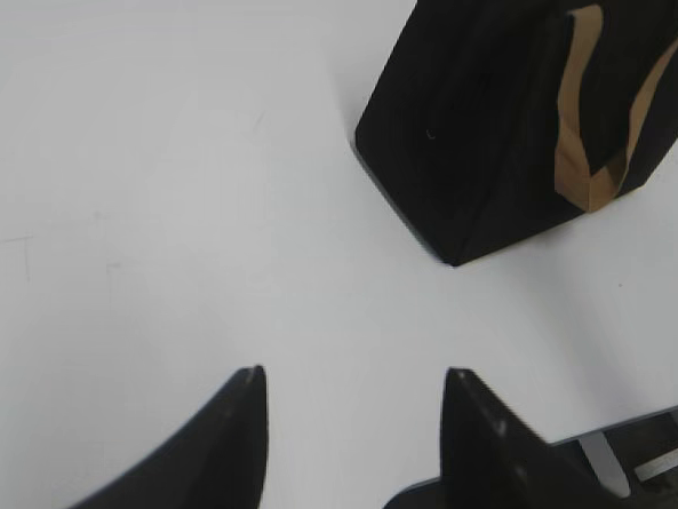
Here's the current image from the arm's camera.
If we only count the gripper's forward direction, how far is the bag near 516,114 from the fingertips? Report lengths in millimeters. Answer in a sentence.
The remaining forward travel before the fingers are even with the bag near 516,114 is 240 millimeters.
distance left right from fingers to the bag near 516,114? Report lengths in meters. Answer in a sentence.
Taken left-right from the claw, the bag near 516,114 is located 0.096 meters right.
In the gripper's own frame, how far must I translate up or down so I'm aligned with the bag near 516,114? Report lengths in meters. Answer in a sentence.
The up/down move of the end effector in its own frame that lines it up with the bag near 516,114 is 0.036 meters up.
